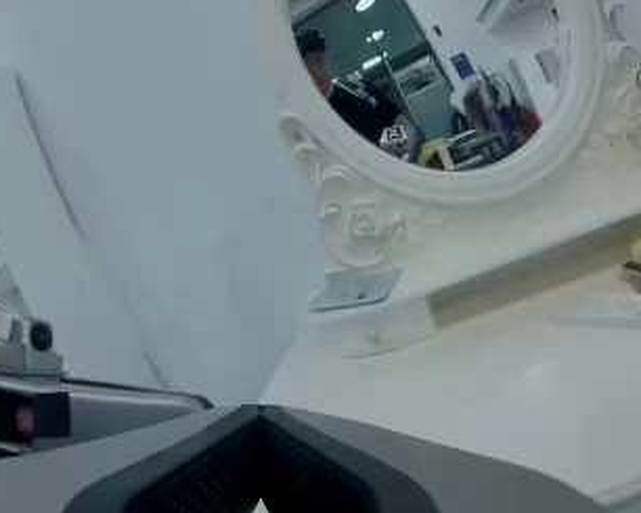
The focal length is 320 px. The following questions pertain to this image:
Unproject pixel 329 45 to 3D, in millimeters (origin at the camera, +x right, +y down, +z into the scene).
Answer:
(29, -414, 555)

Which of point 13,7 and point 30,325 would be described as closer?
point 30,325

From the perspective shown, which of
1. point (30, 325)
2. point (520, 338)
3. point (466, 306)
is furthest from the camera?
point (466, 306)

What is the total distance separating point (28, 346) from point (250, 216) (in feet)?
1.80

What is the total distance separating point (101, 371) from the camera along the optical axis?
2.441ft

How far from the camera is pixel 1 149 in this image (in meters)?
0.60

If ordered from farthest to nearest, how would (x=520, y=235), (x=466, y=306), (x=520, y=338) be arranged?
(x=466, y=306) → (x=520, y=235) → (x=520, y=338)

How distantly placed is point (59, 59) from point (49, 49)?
7.6cm

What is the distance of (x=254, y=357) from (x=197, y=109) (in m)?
0.60

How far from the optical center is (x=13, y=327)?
0.414ft

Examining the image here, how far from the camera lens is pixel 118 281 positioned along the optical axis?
809 millimetres

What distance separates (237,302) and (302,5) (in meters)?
0.65

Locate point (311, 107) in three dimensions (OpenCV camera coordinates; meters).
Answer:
(-0.011, -0.255, 0.513)

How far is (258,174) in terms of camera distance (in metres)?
0.63

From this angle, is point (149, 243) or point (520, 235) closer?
point (520, 235)

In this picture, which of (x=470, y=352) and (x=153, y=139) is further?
(x=153, y=139)

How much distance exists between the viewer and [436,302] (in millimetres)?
500

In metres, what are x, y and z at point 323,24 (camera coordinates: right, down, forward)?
(0.019, -0.451, 0.535)

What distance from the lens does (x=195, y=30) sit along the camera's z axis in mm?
556

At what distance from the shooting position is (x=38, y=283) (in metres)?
0.64

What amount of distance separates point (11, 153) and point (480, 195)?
1167 millimetres

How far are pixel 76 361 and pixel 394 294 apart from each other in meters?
0.83

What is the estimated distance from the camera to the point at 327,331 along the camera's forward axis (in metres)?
0.52
